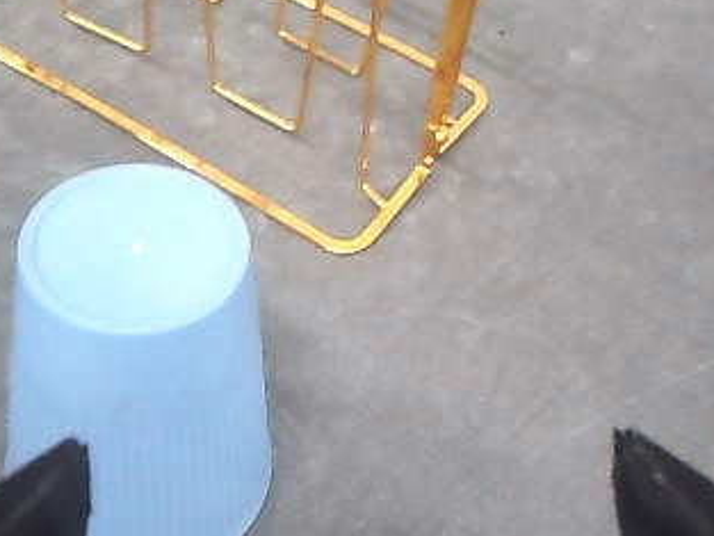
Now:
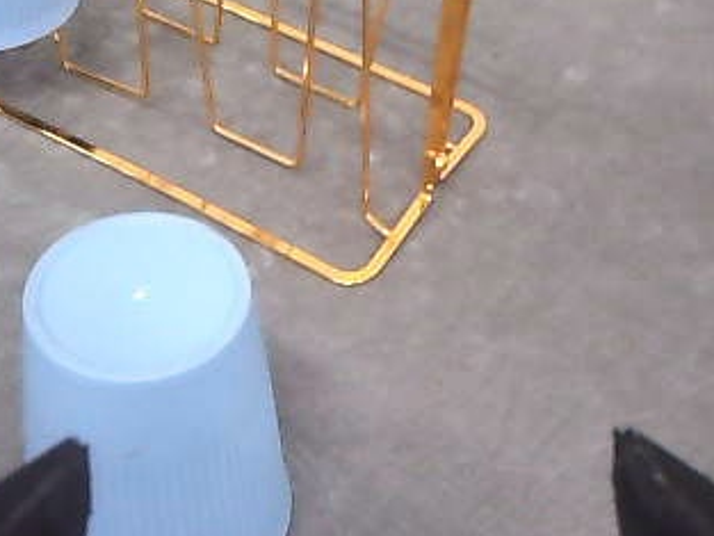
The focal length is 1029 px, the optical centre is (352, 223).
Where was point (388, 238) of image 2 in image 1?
[384, 209]
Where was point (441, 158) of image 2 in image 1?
[441, 132]
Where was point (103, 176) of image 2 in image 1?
[99, 128]
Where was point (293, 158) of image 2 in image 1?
[292, 123]
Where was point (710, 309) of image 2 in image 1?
[700, 299]
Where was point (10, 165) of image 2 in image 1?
[4, 112]
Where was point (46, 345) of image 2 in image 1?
[40, 292]
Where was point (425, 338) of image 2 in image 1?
[414, 312]
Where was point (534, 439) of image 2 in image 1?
[518, 418]
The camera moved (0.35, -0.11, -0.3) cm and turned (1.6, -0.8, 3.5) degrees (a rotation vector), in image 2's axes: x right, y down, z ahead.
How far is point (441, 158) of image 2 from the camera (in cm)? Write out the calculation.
In image 1: (441, 132)
Lens distortion: small
Corrected for the turn = (441, 132) rotated by (-1.6, 0.8, -3.5) degrees = (450, 155)
Shift in x = 450 − 441 = 9 px, too small to triangulate
Depth by eye ≈ 42.9 cm
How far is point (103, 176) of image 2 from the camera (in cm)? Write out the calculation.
In image 1: (99, 128)
Lens distortion: small
Corrected for the turn = (99, 128) rotated by (-1.6, 0.8, -3.5) degrees = (110, 172)
Shift in x = 110 − 103 = 7 px, too small to triangulate
Depth by eye ≈ 43.8 cm
